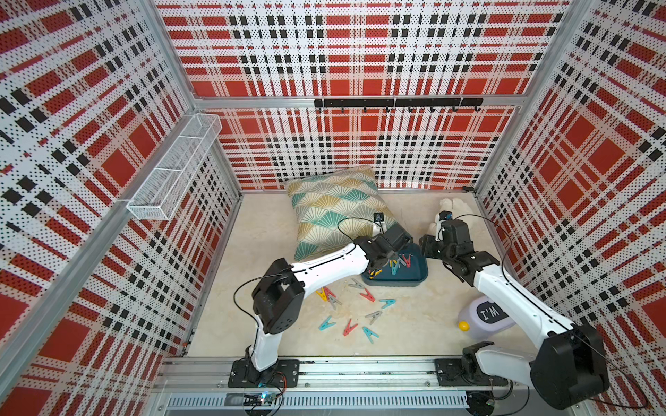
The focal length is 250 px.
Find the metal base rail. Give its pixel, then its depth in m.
(329, 387), 0.728 m
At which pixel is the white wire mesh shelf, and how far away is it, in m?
(161, 194), 0.706 m
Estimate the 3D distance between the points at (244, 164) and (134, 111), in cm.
50.1
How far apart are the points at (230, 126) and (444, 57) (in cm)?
81.7
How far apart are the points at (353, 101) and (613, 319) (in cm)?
97.8
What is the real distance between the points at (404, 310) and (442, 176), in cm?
68.9
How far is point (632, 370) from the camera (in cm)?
60.1
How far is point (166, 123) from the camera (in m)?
0.80
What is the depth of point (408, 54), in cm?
81.8
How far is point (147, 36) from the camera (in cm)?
73.1
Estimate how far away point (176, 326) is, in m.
0.84
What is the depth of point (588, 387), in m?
0.41
